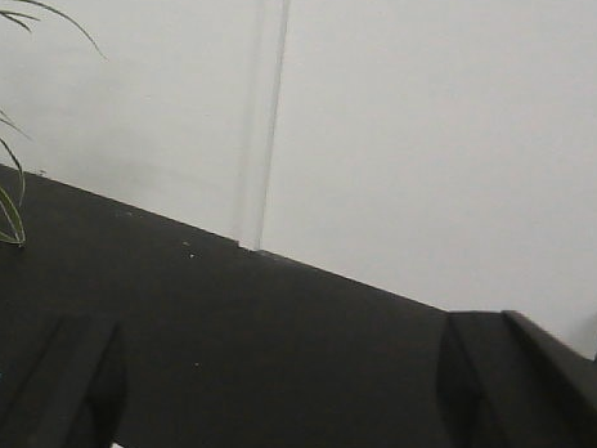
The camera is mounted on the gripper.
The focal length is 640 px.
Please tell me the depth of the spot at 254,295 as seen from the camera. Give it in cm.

72.4 cm

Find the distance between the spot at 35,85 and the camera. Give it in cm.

97.1 cm

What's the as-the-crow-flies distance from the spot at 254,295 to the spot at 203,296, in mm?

57 mm

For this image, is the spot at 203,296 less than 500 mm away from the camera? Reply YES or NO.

NO

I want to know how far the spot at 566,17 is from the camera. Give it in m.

0.620 m

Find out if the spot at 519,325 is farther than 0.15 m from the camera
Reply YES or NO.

NO

